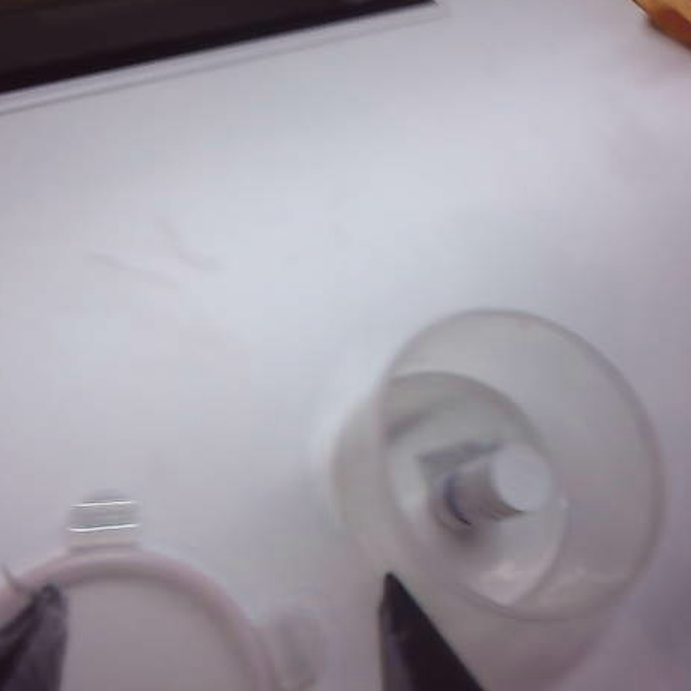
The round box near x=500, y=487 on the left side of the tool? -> Nope.
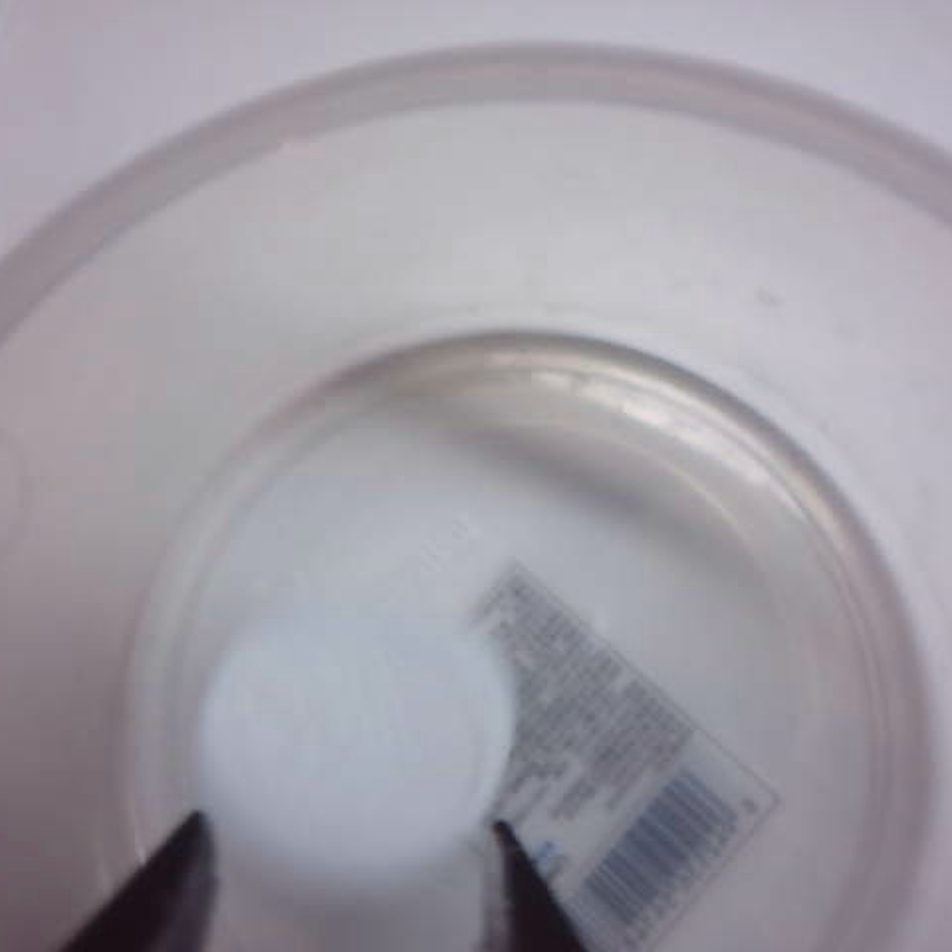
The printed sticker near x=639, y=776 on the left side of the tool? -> Nope.
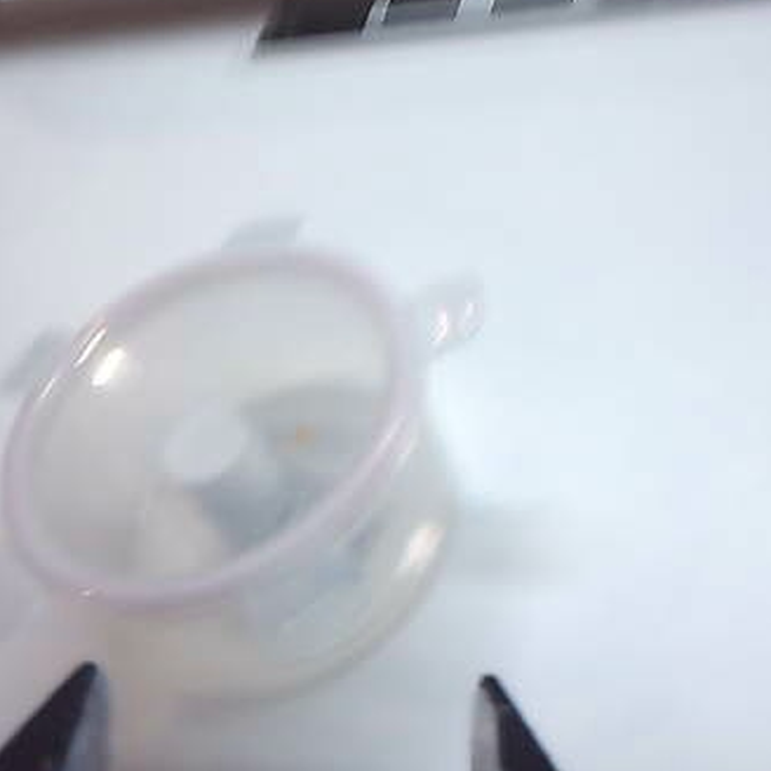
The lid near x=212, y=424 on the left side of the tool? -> Yep.
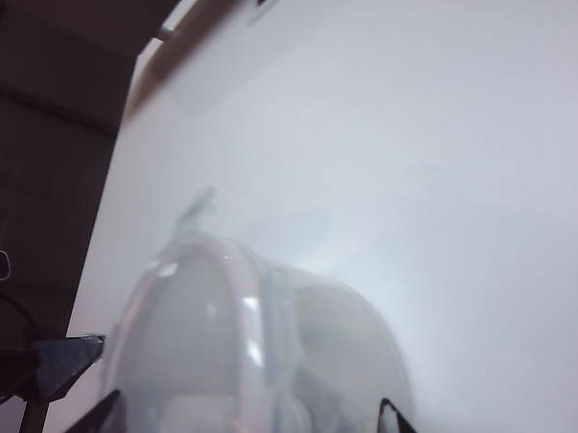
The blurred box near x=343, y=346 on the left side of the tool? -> Nope.
